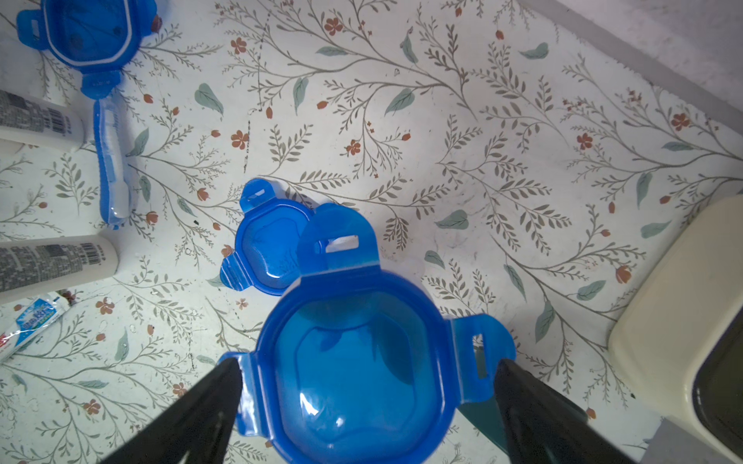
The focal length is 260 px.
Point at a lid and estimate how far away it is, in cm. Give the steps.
Location: (261, 263)
Edges: (255, 286), (280, 199)
Apparent size = √((280 − 255)² + (286 − 199)²) = 91 px
True size ≈ 8.2 cm
Distance = focal length × true size ÷ apparent size = 260 × 8.2 ÷ 91 = 23.4 cm
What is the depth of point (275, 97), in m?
0.248
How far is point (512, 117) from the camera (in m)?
0.250
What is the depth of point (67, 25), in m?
0.240
